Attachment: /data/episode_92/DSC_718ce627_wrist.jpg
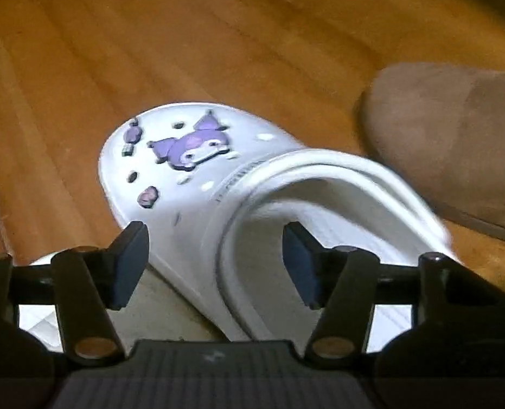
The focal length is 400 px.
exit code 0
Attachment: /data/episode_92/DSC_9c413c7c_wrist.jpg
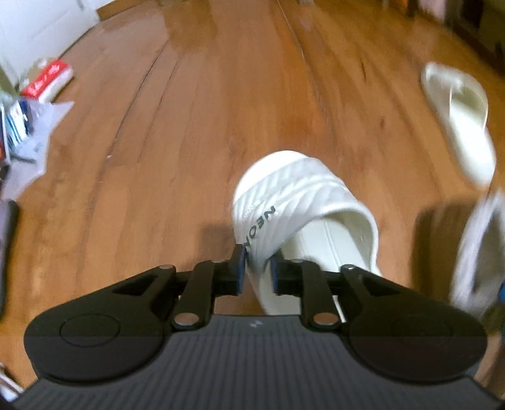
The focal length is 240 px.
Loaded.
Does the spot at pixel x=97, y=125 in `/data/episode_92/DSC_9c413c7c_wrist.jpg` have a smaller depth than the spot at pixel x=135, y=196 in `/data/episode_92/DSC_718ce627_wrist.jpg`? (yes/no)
no
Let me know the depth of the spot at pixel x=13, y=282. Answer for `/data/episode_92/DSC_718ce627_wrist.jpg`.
8.2 cm
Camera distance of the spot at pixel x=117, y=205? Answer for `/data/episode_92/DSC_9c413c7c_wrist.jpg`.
28.3 cm
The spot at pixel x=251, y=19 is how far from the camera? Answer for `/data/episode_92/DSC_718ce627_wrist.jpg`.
36.8 cm
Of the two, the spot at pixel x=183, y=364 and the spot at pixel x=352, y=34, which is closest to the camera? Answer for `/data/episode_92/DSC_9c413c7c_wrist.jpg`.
the spot at pixel x=183, y=364
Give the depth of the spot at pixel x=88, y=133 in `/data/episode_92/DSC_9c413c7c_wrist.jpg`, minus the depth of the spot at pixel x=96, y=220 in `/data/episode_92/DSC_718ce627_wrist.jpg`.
9.5 cm
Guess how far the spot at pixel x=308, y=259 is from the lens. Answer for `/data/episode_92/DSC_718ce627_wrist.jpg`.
11.1 cm
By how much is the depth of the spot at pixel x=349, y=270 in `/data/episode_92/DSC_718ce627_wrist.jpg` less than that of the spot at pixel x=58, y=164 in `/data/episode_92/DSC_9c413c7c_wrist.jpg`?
26.3 cm
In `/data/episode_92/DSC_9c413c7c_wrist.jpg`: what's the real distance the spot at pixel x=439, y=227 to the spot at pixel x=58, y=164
63.8 cm
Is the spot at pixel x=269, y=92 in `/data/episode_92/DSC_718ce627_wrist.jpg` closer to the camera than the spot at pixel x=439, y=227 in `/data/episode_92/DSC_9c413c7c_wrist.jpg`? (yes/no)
no
